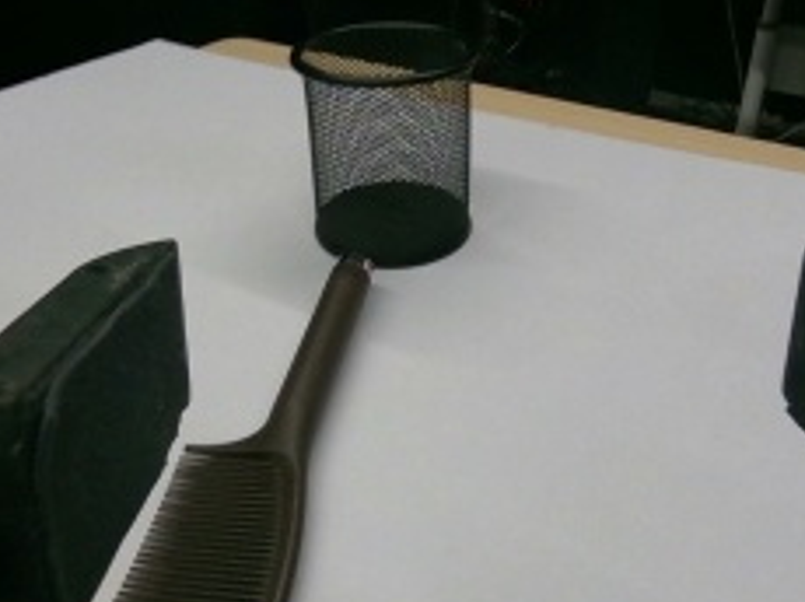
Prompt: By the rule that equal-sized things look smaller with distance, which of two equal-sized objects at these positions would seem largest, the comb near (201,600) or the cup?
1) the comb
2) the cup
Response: 1

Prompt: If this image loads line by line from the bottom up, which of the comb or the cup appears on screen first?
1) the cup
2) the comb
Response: 2

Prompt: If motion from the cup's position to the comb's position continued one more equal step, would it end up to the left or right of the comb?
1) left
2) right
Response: 1

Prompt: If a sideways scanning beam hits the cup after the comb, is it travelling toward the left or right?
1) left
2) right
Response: 2

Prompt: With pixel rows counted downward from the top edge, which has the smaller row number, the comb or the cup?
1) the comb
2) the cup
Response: 2

